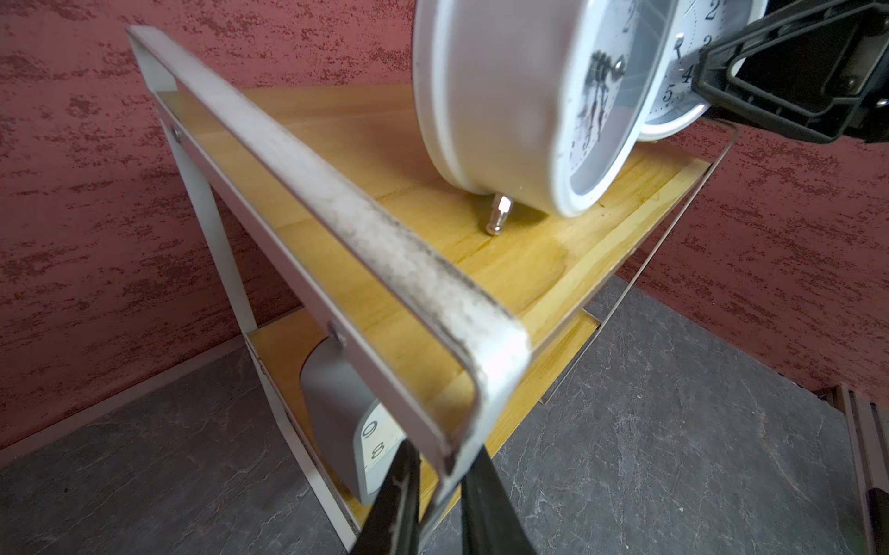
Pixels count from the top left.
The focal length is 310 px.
Seen from the wrist camera, the white clock at (538, 77) sits off the gripper axis vertically, at 9.3 cm up.
The TCP must translate sideways to align with the white clock at (538, 77), by 2.1 cm to the right.
The axial distance from the jaws to the white clock at (538, 77) is 1.5 cm.
